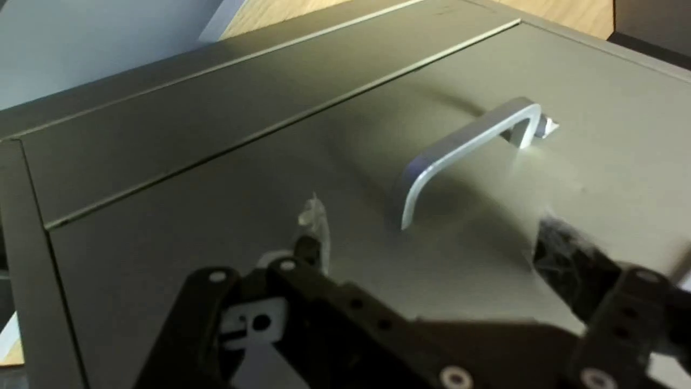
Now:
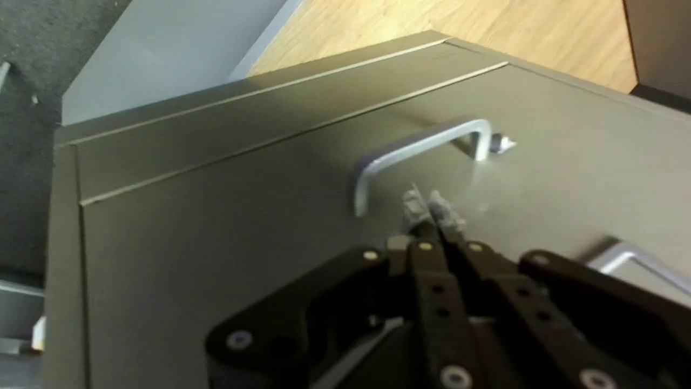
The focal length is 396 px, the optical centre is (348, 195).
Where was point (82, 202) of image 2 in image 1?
[46, 224]
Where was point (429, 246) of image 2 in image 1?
on the gripper
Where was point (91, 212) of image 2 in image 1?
[59, 238]
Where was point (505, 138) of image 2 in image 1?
[549, 120]
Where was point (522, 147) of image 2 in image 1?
[564, 129]
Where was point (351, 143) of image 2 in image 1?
[370, 129]
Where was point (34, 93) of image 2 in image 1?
out of view
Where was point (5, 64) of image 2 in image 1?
out of view
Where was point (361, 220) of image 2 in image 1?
[406, 233]
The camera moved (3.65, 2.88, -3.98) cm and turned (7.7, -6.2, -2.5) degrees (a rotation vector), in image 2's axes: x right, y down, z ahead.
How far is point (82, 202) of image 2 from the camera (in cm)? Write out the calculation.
In image 1: (46, 224)
Lens distortion: small
Without the rotation = (46, 224) rotated by (-7.7, 6.2, 2.5) degrees = (103, 263)
Parallax in y = 263 − 202 = 61 px
Pixels from centre = 263 − 195 = 68 px
Depth = (focal length × move down − pixels from centre × move ahead) / parallax = (396 × 2.88 − 68 × (-3.98)) / 61 = (1140.48 − (-270.64)) / 61 = 1411.12 / 61 = 23.1 cm
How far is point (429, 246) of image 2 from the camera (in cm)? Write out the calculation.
In image 1: it moves with the camera, so can't triangulate
Estimated depth ≈ 12.6 cm
